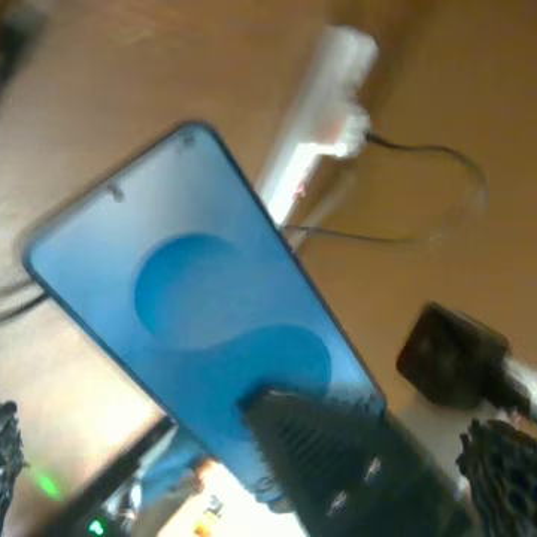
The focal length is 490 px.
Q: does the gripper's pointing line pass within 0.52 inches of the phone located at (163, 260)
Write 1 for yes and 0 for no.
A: 0
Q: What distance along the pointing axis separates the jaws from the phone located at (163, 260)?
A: Looks like 78 millimeters.
